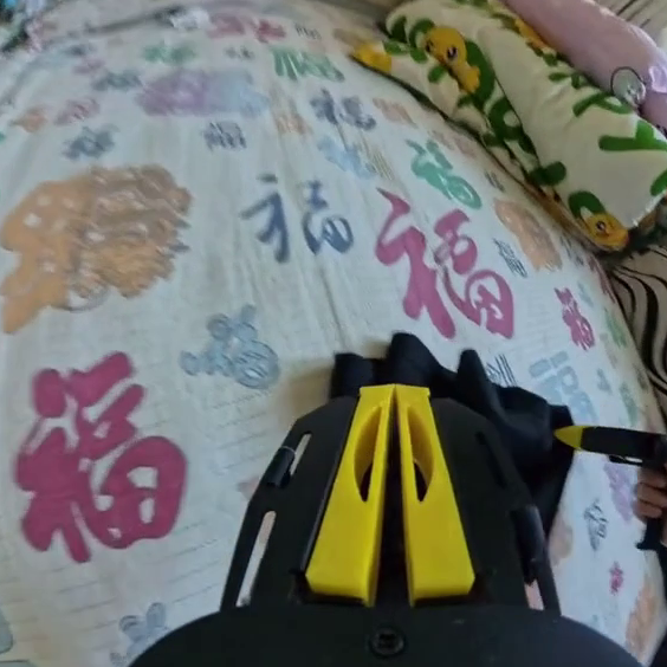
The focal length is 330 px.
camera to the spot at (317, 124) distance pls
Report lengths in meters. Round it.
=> I'd say 0.36 m.
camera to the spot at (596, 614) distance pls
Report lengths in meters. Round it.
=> I'd say 0.20 m.
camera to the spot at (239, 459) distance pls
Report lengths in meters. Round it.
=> I'd say 0.17 m.
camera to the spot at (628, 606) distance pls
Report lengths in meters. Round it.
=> I'd say 0.22 m.
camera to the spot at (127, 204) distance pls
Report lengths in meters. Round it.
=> I'd say 0.23 m.
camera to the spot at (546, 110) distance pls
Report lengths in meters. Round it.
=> I'd say 0.46 m.
